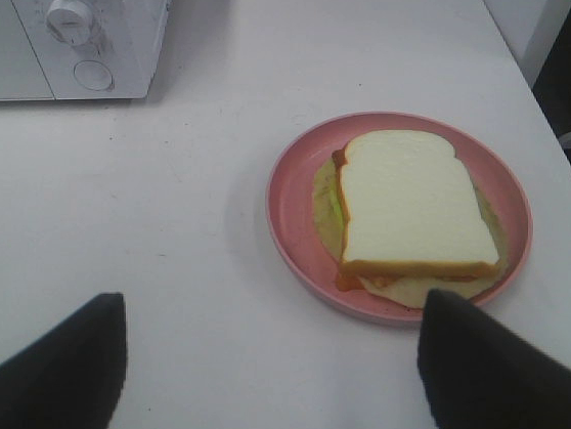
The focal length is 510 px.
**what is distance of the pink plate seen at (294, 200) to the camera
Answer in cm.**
Around 42.8 cm.

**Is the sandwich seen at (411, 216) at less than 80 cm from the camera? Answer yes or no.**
yes

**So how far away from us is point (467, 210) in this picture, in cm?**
I'd say 37.2 cm.

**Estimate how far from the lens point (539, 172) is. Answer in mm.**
About 463 mm from the camera.

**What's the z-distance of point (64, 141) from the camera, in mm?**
Roughly 489 mm from the viewpoint.

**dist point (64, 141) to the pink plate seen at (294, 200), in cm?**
About 23.6 cm.

